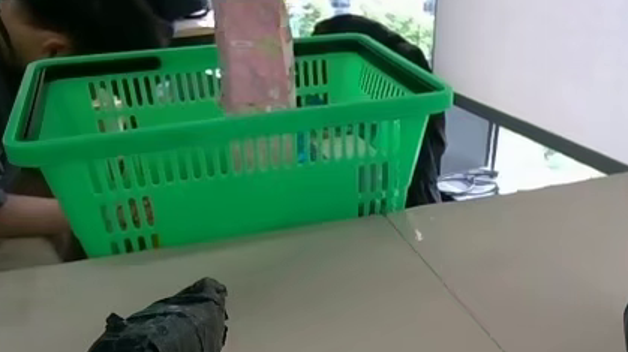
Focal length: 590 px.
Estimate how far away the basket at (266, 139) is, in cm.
54.1
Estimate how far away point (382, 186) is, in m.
0.629
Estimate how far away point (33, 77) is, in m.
0.652
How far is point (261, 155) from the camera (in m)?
0.567
